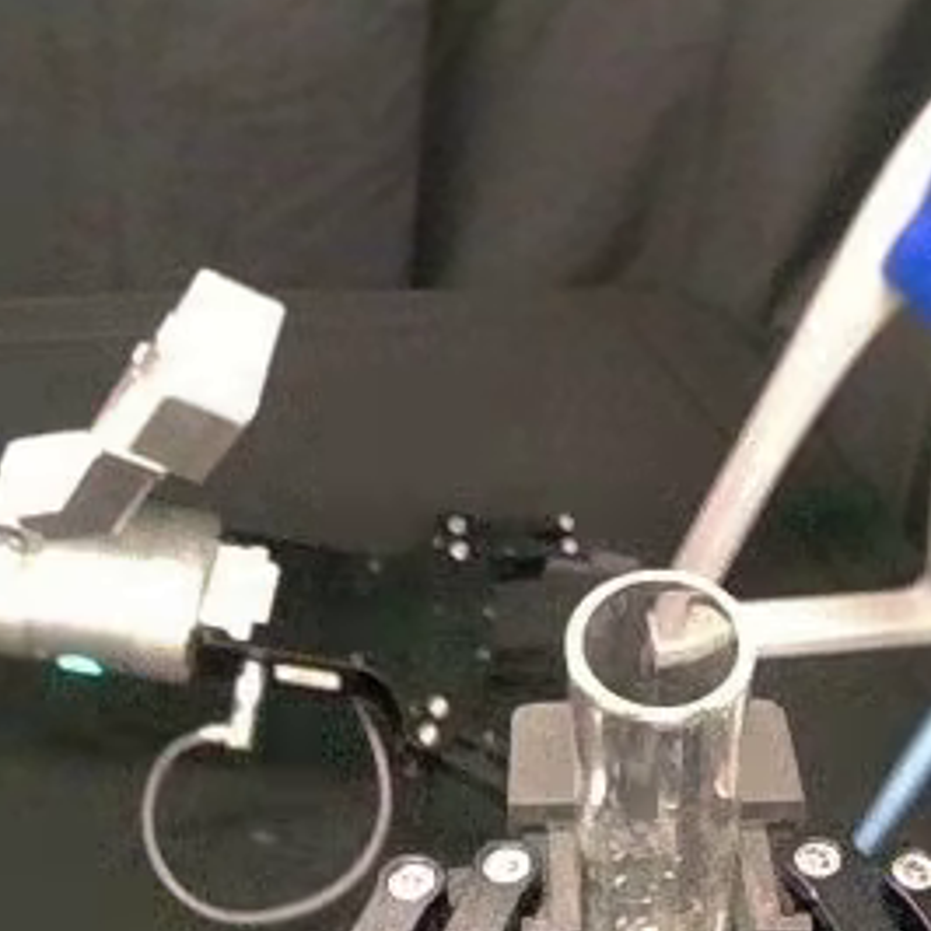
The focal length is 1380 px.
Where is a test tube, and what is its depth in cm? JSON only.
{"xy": [691, 831], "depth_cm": 16.0}
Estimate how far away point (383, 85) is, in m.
0.808
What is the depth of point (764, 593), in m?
0.683
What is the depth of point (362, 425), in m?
0.760
